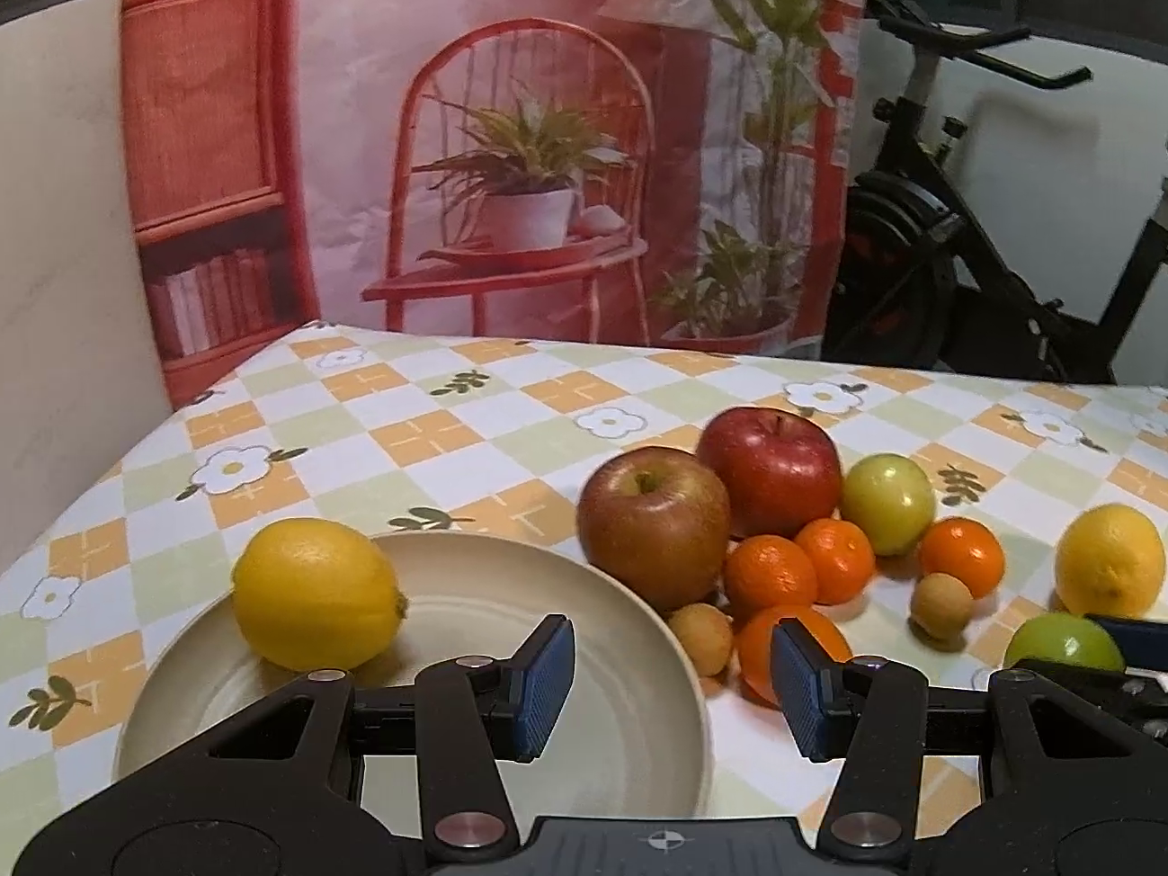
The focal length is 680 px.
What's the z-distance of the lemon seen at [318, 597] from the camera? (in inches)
Approximately 8.3 in.
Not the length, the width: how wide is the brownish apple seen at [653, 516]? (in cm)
Approximately 6.4 cm.
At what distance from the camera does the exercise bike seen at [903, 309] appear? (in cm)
Approximately 143.4 cm.
